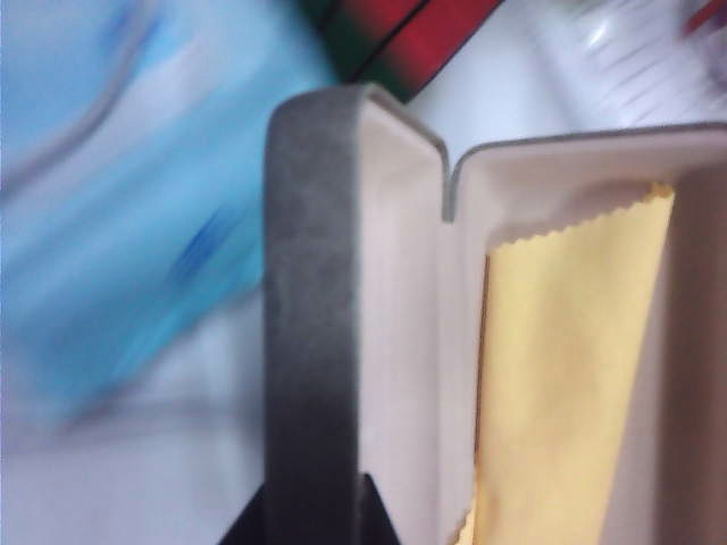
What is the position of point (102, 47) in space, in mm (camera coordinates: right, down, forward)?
(-75, -63, 144)

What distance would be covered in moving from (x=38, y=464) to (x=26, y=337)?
61 millimetres

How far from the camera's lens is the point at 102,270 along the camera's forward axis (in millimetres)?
139

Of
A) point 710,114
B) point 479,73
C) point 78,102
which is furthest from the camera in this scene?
point 710,114

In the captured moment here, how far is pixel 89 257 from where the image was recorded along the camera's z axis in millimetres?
138

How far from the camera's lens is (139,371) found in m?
0.181

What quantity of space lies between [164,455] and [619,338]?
15.2 centimetres

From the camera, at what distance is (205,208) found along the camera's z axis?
152mm

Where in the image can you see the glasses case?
(456, 341)

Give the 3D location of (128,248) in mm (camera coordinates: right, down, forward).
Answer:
(-67, -7, 142)

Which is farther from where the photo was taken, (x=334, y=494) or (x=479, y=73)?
(x=479, y=73)

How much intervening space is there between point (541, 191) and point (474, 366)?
0.154 ft

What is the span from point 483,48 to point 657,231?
16.3cm

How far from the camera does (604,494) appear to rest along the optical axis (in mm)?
122

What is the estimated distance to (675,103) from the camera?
27.8 cm

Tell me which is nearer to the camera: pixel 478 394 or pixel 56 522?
pixel 478 394

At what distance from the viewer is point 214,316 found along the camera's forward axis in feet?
0.628

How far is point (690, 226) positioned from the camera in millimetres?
116
